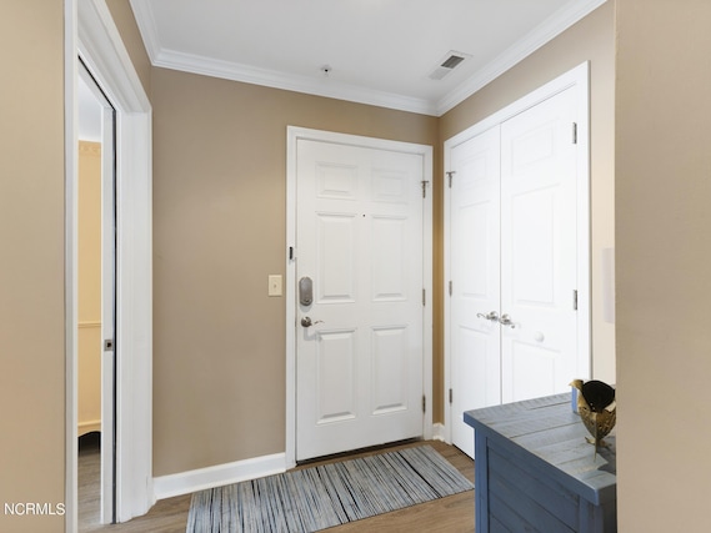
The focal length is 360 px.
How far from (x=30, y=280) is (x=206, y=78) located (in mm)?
1707

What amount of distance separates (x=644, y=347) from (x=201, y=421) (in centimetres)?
210

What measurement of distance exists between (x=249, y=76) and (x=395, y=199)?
1165 mm

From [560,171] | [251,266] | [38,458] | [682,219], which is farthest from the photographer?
[251,266]

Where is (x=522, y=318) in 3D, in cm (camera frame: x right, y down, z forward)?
(89, 28, 192)

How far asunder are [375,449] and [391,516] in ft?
2.07

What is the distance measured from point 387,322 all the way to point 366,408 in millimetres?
585

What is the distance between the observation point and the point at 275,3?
1592 millimetres

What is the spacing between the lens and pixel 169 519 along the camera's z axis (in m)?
1.76

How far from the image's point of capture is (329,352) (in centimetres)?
229

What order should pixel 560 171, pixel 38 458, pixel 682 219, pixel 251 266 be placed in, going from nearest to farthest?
pixel 682 219 → pixel 38 458 → pixel 560 171 → pixel 251 266

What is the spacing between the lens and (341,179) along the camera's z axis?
2.32 meters

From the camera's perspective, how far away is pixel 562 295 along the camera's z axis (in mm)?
1684

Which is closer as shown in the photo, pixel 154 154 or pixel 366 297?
pixel 154 154

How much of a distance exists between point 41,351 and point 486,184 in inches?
84.1

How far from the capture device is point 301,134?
222cm

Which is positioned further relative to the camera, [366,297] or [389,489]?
[366,297]

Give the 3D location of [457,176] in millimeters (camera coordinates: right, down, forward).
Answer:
(690, -607, 2419)

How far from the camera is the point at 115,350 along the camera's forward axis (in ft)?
5.57

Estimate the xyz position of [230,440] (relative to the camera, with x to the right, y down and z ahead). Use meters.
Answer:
(-0.72, 0.99, 2.06)

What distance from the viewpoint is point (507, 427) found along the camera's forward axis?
107 centimetres

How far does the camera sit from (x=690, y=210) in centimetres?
46

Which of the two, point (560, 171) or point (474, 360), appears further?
point (474, 360)
